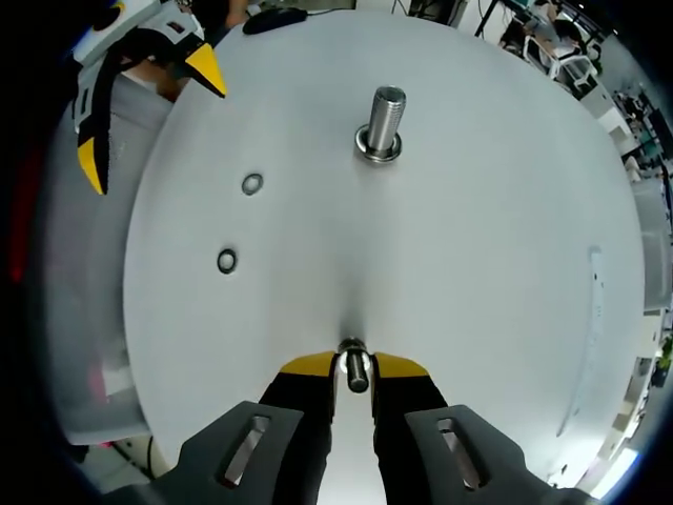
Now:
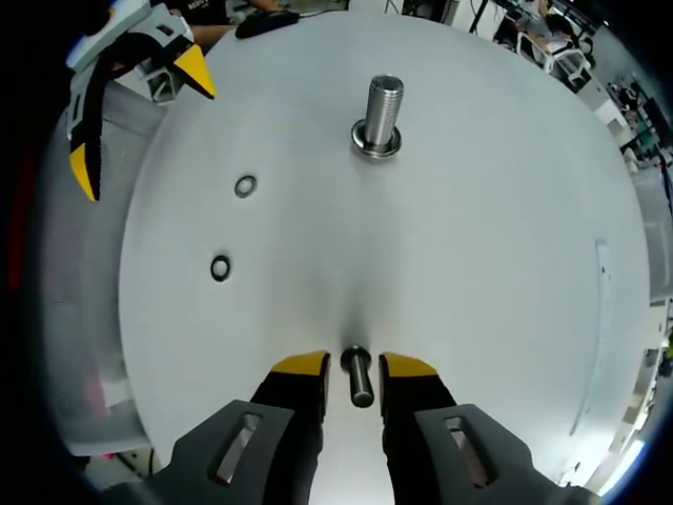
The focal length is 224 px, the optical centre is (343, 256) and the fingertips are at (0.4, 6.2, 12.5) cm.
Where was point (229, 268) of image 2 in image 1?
[235, 261]
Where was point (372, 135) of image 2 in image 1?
[375, 141]
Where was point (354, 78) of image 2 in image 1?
[359, 80]
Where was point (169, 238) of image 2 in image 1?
[176, 231]
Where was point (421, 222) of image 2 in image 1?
[417, 225]
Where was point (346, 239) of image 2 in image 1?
[346, 239]
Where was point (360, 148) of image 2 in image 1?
[362, 153]
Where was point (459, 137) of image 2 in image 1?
[458, 143]
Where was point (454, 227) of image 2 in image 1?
[448, 231]
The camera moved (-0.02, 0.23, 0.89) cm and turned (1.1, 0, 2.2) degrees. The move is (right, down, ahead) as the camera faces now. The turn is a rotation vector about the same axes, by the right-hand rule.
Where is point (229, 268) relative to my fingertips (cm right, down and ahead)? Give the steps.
Match in image 1: (235, 261)
Lens distortion: small
With the camera's turn undone = (235, 261) rotated by (-1.1, 0, -2.2) degrees = (235, 269)
Shift in x = 235 - 229 = 6 px, too small to triangulate
Depth by eye ≈ 14.3 cm
Right of the camera ≈ -8.0 cm
Down from the camera ≈ 0.8 cm
From the fingertips = (right, down, depth) - fingertips = (-8.0, 0.8, 14.3) - (0.4, 6.2, 12.5) = (-8.4, -5.4, 1.8) cm
Between the fingers? no
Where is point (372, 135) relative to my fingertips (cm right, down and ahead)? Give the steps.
Match in image 1: (375, 141)
Lens distortion: too large to triangulate
Depth by eye ≈ 13.1 cm
Right of the camera ≈ 1.9 cm
Down from the camera ≈ -8.0 cm
From the fingertips = (right, down, depth) - fingertips = (1.9, -8.0, 13.1) - (0.4, 6.2, 12.5) = (1.5, -14.2, 0.6) cm
Between the fingers? no
